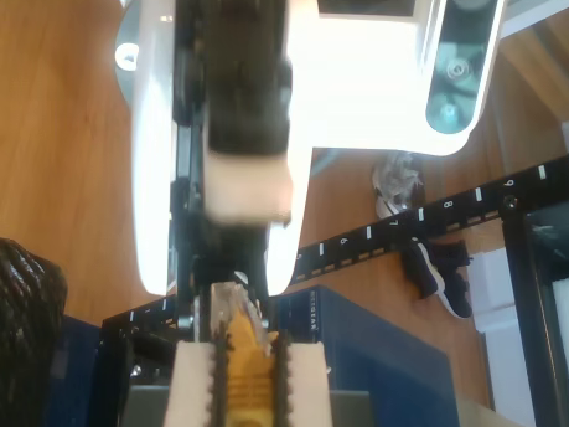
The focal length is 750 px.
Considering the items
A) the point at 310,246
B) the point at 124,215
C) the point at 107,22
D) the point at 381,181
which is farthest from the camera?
the point at 381,181

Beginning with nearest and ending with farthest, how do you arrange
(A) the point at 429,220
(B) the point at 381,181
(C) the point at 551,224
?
1. (C) the point at 551,224
2. (A) the point at 429,220
3. (B) the point at 381,181

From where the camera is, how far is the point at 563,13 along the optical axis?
139.20 inches

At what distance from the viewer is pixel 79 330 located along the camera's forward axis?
72.5cm

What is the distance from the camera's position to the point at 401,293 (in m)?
3.134

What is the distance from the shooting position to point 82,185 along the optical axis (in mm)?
1926

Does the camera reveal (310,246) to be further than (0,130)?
No

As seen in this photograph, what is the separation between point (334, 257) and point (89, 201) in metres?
1.440

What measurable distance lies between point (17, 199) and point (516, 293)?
148.0 cm

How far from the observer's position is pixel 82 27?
2115mm

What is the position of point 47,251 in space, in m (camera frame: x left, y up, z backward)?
(0.561, -0.090, -1.778)

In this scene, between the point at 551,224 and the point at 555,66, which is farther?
the point at 555,66

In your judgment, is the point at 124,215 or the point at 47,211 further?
the point at 124,215

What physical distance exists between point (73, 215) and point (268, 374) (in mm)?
1822

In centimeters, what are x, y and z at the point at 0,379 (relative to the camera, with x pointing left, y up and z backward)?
(22.0, -12.8, -58.5)

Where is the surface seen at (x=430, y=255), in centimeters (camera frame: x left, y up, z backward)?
(-63.9, -18.1, -333.8)

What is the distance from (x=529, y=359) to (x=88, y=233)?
1.568m

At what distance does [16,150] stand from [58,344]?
3.939ft

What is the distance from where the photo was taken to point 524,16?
11.208 ft

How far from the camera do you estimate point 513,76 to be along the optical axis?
3.764 m

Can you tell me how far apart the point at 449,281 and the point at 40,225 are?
6.688 ft

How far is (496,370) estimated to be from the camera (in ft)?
10.861

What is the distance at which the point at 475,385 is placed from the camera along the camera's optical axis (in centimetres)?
336.9
